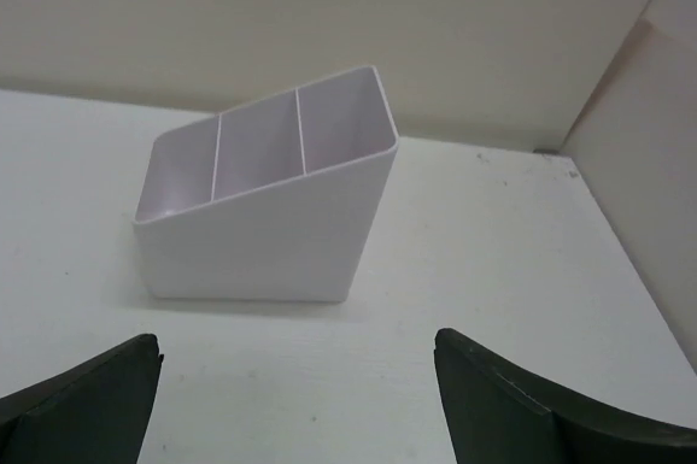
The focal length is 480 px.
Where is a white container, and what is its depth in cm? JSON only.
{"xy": [261, 195], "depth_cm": 27.1}
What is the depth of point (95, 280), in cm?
32.9
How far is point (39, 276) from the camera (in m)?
0.325
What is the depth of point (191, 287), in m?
0.327
